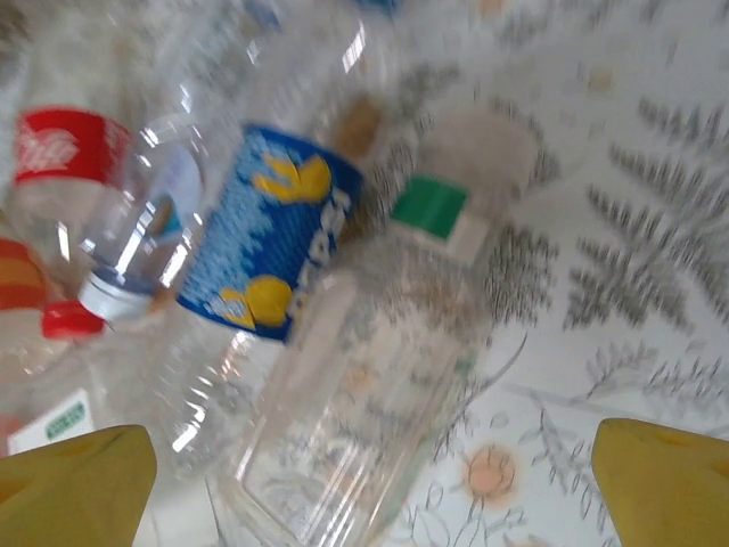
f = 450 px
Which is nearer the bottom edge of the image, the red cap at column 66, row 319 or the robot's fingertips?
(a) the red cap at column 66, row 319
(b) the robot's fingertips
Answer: (b)
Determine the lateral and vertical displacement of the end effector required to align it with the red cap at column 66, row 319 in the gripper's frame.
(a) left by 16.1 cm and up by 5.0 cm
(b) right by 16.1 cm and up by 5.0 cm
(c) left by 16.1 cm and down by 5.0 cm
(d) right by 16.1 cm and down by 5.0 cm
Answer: (c)
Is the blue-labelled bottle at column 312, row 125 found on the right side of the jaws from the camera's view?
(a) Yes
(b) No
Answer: (b)
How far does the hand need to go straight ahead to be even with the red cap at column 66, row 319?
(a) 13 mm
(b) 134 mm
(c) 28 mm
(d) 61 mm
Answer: (b)
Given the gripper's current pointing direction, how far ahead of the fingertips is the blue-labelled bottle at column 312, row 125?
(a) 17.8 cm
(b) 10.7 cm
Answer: (a)
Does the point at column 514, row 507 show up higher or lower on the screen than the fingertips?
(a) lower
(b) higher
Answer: (a)
